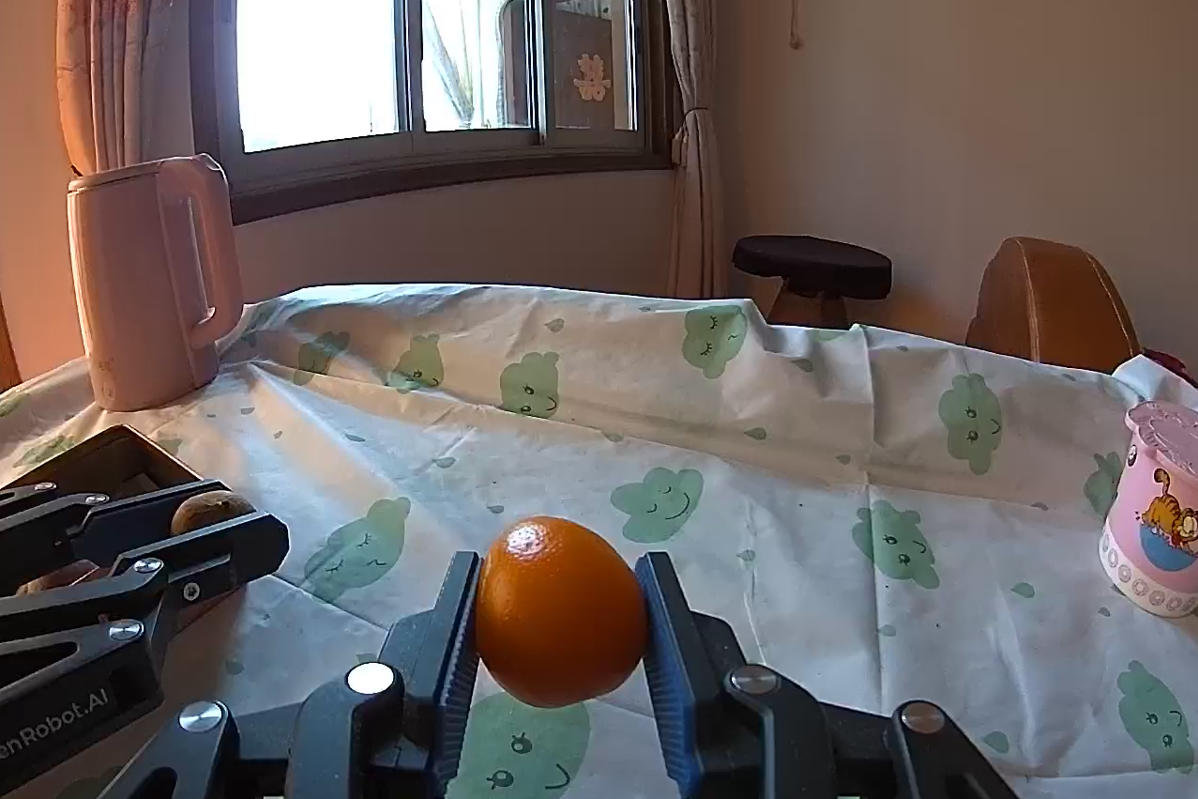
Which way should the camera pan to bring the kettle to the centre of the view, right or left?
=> Left
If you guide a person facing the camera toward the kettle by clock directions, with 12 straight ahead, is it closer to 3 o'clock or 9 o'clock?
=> 3 o'clock
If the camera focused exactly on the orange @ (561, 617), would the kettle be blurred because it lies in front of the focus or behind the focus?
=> Behind the focus
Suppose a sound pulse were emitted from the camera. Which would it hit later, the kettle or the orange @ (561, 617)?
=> The kettle
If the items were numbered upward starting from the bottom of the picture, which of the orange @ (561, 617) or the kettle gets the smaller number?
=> The orange
